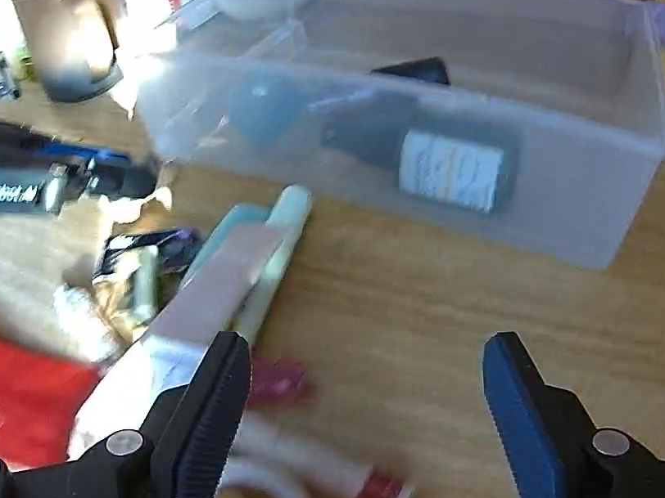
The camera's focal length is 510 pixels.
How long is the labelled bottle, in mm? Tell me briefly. Estimated 82 mm.
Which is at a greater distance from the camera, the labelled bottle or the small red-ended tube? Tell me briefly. That would be the labelled bottle.
